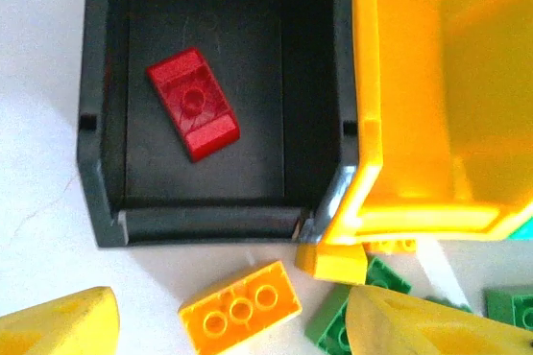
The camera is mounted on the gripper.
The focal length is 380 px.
How much farther forward along the gripper's axis is the black container at (250, 0) than the fingertips?
20.1 centimeters
The black container at (250, 0): how far above or below the gripper axis, as the wrist camera sees it?
6.3 centimeters up
For alignment with the black container at (250, 0), is a left correction of the hand required?
No
